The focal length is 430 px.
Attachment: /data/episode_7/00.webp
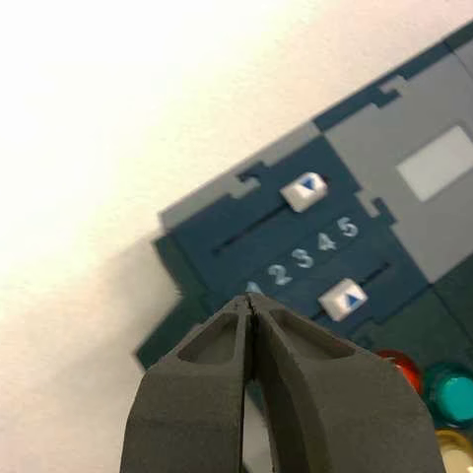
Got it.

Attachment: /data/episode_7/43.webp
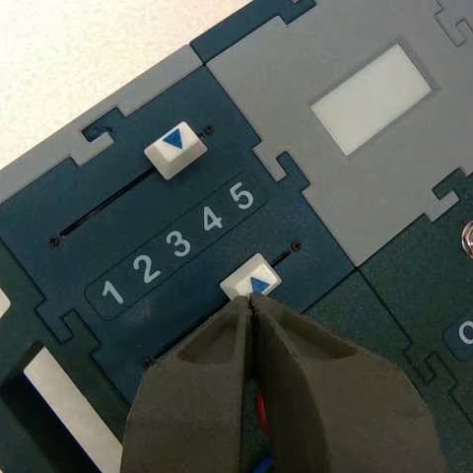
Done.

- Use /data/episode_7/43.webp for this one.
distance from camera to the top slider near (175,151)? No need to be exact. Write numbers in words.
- Fifteen centimetres
